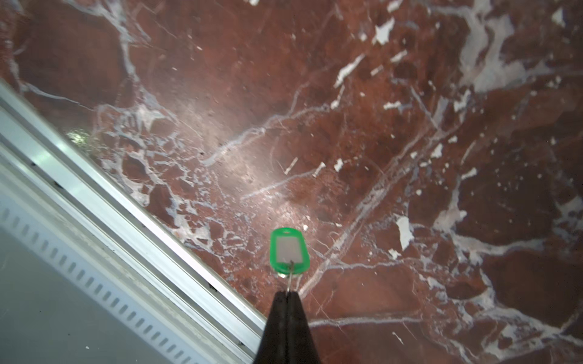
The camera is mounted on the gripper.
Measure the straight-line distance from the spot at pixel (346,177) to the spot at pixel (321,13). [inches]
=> 4 in
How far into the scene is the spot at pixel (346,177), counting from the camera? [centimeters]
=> 16 cm
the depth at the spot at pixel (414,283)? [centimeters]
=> 18 cm
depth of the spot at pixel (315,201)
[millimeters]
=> 165 mm
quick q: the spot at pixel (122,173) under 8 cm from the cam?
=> no
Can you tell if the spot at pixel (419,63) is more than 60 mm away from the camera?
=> yes
